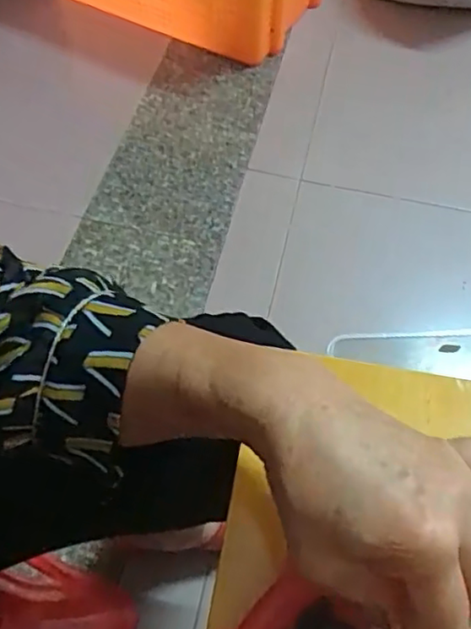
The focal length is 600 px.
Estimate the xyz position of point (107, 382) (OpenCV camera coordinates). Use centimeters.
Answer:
(-6.2, 3.1, 31.0)

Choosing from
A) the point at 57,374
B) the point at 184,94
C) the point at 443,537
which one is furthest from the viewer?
the point at 184,94

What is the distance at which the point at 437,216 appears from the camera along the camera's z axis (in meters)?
1.070

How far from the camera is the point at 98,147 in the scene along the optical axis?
4.645ft

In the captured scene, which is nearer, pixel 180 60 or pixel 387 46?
pixel 180 60

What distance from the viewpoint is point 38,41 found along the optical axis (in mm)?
1357

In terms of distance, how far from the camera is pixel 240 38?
115.2cm

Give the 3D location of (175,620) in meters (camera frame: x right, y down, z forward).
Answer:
(-0.067, 0.349, 0.775)

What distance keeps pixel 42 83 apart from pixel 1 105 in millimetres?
124

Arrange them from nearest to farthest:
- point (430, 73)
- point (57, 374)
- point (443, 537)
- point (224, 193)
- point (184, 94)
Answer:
1. point (443, 537)
2. point (57, 374)
3. point (224, 193)
4. point (184, 94)
5. point (430, 73)

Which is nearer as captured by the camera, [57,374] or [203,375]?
[203,375]

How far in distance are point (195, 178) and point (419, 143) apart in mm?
598

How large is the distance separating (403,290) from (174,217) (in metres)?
0.465

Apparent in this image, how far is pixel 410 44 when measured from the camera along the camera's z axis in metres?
1.350

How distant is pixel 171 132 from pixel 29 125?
49.0 cm

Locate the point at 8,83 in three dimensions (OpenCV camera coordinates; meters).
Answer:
(-0.545, -0.561, 1.414)

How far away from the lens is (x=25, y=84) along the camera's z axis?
1.405m

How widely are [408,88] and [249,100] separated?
0.445m

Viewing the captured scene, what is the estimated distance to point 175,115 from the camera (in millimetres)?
1155

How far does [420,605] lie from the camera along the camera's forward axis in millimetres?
241

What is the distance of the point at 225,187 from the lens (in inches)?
42.18

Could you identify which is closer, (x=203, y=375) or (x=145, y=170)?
(x=203, y=375)
